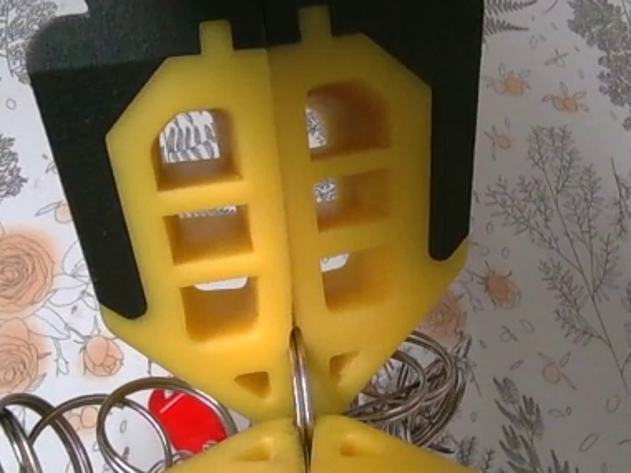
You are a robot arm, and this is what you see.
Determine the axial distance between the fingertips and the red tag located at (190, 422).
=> 14.2 cm
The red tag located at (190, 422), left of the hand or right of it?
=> left
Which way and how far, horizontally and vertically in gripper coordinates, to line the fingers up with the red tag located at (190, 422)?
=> 4.6 cm left / 13.1 cm down
